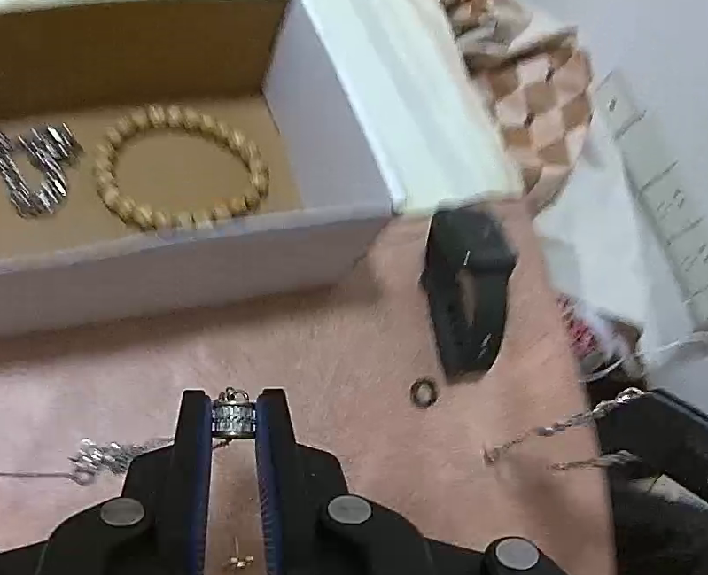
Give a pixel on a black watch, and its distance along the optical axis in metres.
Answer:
(470, 282), 0.231 metres

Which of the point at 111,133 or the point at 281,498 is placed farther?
the point at 111,133

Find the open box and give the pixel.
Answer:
[136,272]

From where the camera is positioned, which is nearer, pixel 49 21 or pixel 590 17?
pixel 49 21

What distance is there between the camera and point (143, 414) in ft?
0.651

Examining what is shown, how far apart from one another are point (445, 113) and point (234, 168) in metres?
0.147

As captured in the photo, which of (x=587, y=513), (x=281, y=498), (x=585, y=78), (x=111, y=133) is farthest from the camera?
(x=585, y=78)

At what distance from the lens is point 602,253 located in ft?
2.331

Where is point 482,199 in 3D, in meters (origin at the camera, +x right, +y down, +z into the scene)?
(0.077, -0.050, 0.311)

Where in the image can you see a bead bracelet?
[182, 181]

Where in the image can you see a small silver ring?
(232,415)

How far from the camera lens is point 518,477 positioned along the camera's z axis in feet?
0.827

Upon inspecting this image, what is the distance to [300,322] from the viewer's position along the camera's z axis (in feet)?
0.784

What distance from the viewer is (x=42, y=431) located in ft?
0.589

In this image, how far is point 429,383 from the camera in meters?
0.250

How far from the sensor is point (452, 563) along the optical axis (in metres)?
0.076

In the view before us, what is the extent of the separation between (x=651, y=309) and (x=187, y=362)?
2.290 ft

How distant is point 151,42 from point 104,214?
83 mm

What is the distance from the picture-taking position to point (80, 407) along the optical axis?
18.9 centimetres

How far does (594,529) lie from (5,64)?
376mm

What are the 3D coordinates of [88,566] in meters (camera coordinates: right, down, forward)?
(-0.035, 0.041, 0.063)
